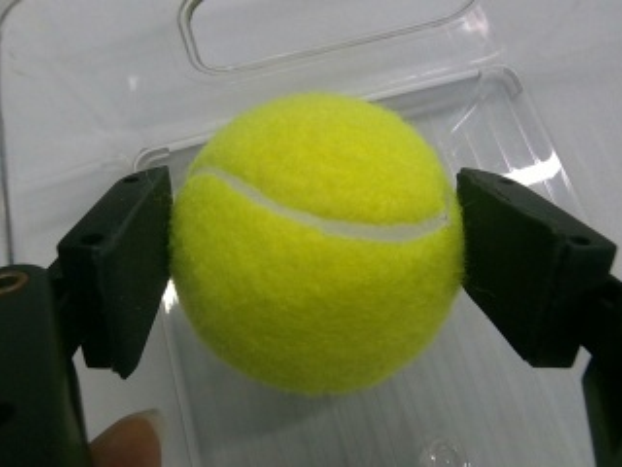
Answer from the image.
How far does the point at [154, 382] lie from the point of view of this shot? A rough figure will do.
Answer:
12 centimetres from the camera.
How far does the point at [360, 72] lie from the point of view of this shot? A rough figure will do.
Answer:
16 centimetres from the camera.
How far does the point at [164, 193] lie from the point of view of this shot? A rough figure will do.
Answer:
10 centimetres from the camera.
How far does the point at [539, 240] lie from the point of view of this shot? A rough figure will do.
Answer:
8 centimetres from the camera.
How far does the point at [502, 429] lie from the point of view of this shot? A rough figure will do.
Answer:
13 centimetres from the camera.
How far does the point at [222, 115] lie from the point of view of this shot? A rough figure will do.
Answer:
15 centimetres from the camera.
